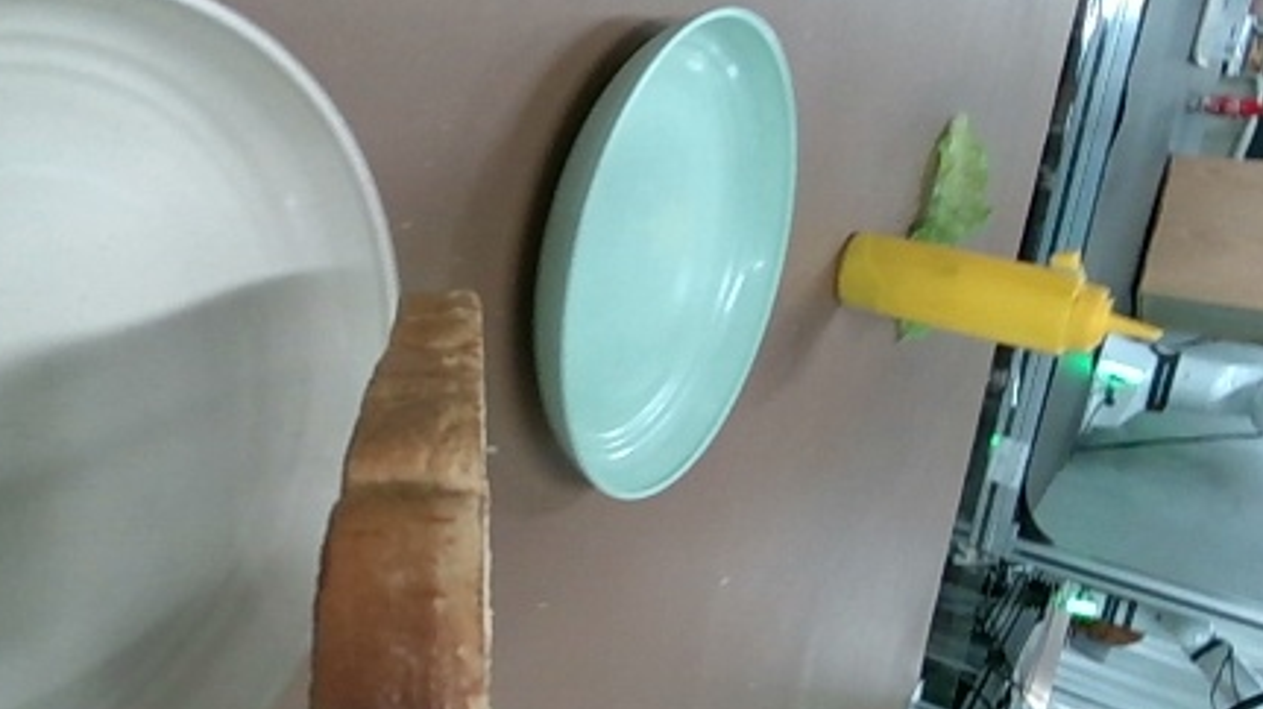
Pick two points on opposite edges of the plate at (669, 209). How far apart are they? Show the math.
True size ≈ 19.4 cm
Edges: (614, 496), (711, 14)
Apparent size = sqrt((711 - 614)^2 + (496 - 14)^2) = 492 px
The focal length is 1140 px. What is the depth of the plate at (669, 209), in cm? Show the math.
Distance from the camera = focal length * true size / apparent size = 1140 * 19.4 / 492 = 45.0 cm
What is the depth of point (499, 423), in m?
0.423
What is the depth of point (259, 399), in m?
0.289
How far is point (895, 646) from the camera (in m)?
1.231
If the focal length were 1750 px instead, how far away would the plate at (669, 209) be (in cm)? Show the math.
Distance from the camera = focal length * true size / apparent size = 1750 * 19.4 / 492 = 69.0 cm
